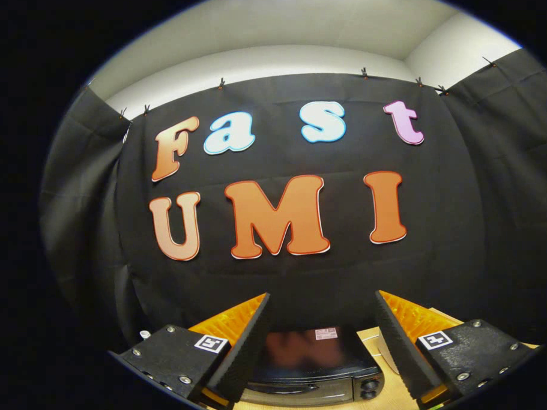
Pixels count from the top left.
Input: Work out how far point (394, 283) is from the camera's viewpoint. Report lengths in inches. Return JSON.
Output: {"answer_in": 21.8}
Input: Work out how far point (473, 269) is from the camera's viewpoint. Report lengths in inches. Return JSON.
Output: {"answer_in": 19.0}
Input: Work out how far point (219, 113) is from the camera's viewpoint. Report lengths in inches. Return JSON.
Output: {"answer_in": 31.3}
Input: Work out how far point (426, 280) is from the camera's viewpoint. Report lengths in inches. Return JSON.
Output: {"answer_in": 20.9}
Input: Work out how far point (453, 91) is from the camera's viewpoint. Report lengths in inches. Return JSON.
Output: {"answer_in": 24.2}
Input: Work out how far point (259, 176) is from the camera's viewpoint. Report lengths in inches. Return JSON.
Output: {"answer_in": 27.6}
